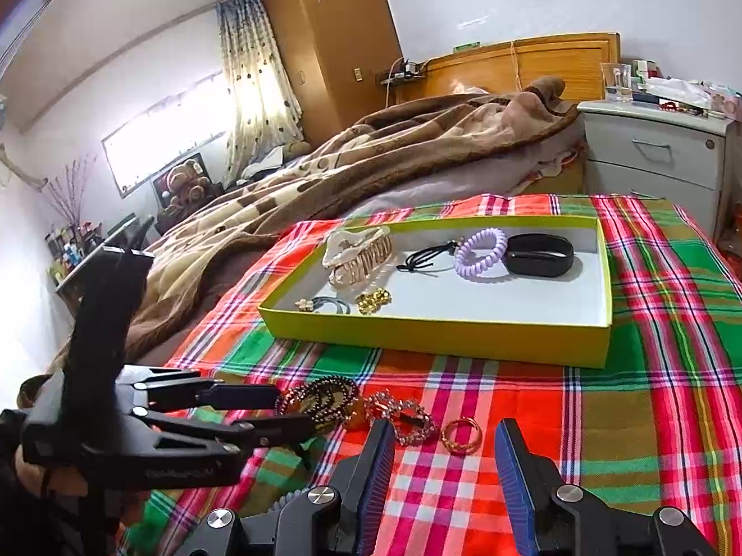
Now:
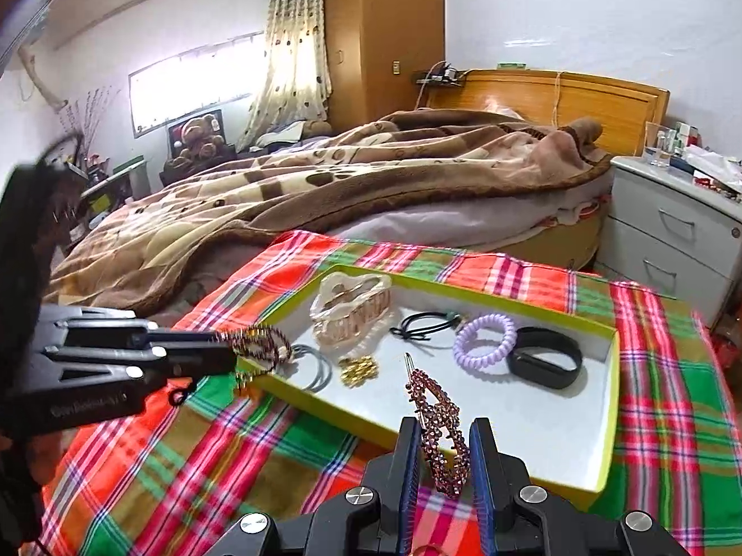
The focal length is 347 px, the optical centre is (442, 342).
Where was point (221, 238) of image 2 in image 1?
[230, 249]
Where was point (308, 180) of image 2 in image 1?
[299, 189]
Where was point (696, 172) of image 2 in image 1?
[660, 100]
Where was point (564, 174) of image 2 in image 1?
[536, 128]
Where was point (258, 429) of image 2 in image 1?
[289, 369]
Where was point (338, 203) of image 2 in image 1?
[331, 197]
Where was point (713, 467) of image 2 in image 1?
[725, 317]
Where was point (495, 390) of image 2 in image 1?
[498, 288]
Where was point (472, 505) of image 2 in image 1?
[495, 378]
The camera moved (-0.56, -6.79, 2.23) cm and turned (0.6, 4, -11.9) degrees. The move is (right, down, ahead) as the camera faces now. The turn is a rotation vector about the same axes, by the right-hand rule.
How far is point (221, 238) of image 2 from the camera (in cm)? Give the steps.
Match in image 1: (230, 249)
Lens distortion: too large to triangulate
Estimated depth ~ 48.0 cm
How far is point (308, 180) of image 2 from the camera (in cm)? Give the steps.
Match in image 1: (299, 189)
Lens distortion: too large to triangulate
Estimated depth ~ 80.7 cm
